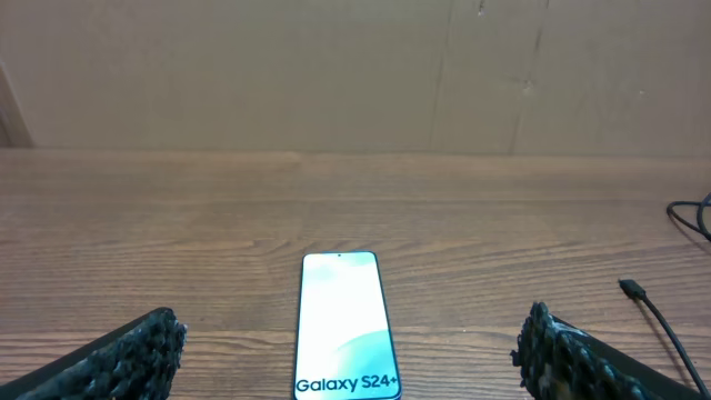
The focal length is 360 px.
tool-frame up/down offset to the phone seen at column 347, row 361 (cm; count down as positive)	15.0
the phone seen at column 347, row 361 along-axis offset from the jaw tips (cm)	11.5
